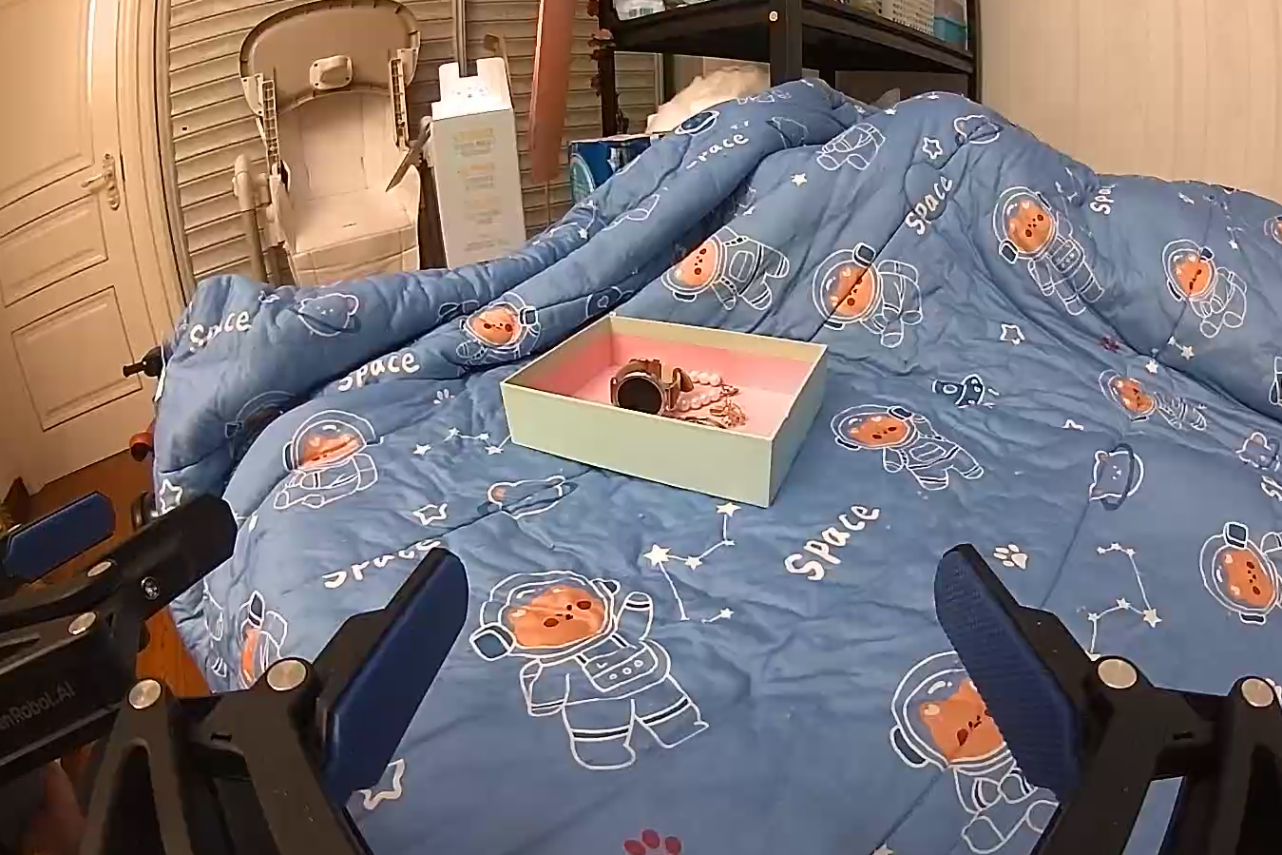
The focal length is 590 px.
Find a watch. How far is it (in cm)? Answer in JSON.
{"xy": [639, 388], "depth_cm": 43.1}
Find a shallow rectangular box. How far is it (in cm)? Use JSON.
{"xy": [559, 409], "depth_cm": 38.1}
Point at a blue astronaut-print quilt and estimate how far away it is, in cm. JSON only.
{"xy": [707, 757], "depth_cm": 19.1}
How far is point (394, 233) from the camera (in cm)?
120.4
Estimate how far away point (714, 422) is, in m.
0.44
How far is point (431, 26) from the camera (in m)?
1.29
